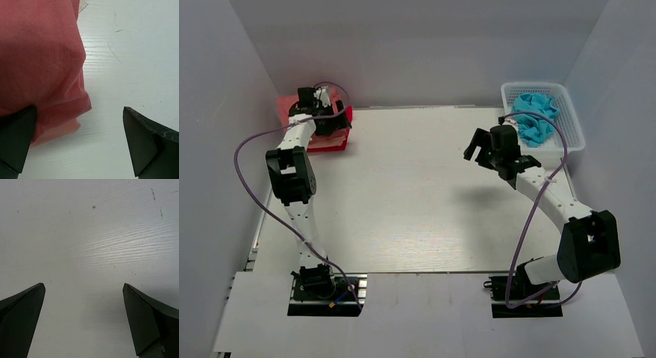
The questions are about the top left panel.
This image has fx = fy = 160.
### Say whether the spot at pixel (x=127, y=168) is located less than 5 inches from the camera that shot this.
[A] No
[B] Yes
A

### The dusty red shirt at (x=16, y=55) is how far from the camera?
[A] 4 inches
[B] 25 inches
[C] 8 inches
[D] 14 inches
A

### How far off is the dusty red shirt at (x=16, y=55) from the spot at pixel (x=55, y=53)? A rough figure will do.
1 inch

